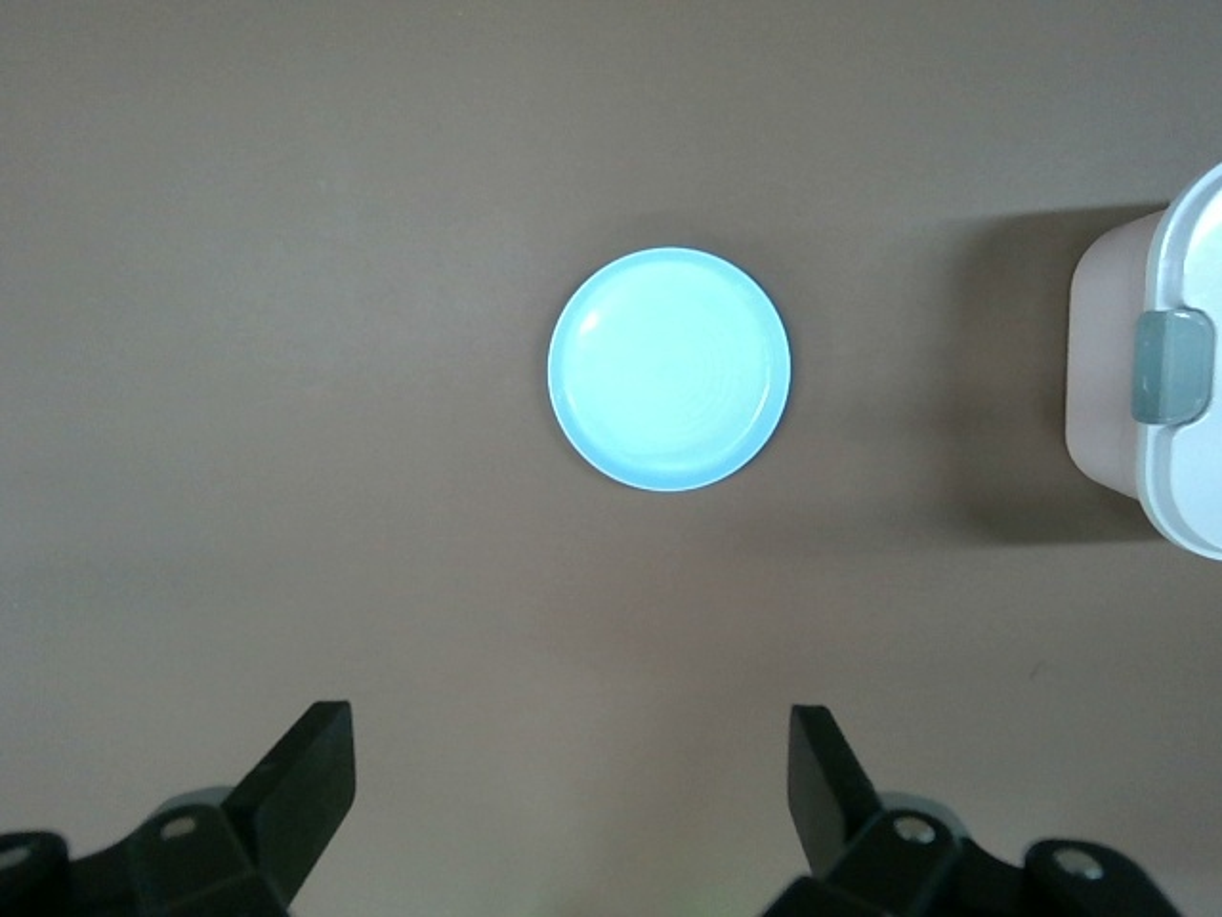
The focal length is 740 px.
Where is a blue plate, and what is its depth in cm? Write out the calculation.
Location: (669, 358)
Edges: (548, 369), (789, 369)
Size in pixels = 789 - 548 = 241 px
Actual size ≈ 18.5 cm
Distance = focal length · actual size / size in pixels = 740 · 18.5 / 241 = 56.8 cm
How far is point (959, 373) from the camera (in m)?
0.575
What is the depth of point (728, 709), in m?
0.633
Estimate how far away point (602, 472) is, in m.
0.603
